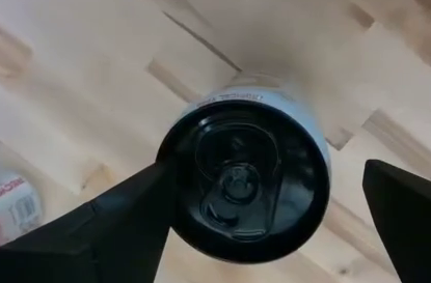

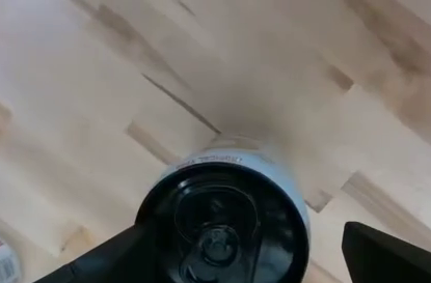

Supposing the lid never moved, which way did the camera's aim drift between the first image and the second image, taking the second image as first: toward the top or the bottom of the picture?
the bottom

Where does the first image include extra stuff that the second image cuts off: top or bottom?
bottom

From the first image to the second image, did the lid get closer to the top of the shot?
no

